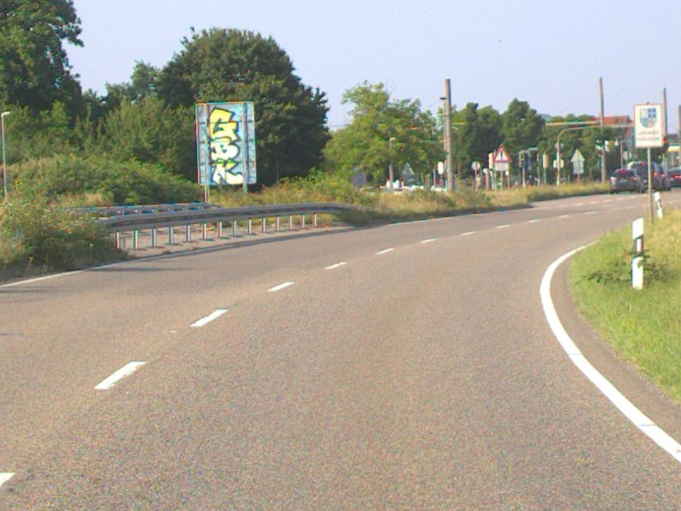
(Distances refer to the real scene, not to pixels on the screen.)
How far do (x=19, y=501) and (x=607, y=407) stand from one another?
6.69 metres

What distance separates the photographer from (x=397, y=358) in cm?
2456

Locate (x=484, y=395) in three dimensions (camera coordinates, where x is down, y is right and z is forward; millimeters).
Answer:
(955, 988, 20468)

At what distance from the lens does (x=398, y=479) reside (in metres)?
15.1

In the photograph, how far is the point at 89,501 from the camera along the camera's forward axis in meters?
13.8

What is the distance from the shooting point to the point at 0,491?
14.2m

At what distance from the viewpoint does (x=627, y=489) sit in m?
14.7

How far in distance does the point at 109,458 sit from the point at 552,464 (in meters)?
2.36

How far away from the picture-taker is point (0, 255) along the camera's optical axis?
41.9 meters

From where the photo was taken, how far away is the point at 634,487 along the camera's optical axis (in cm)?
1474

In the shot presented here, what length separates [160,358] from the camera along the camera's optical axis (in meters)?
23.9

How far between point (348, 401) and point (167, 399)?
121 cm

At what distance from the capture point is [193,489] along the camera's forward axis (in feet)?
47.4

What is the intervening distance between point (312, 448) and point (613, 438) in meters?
1.98

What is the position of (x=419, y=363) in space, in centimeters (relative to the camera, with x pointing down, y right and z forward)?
(87, 64, 2397)

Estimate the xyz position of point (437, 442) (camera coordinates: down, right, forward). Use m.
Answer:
(1.06, 0.55, 17.02)

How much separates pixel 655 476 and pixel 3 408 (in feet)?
17.5
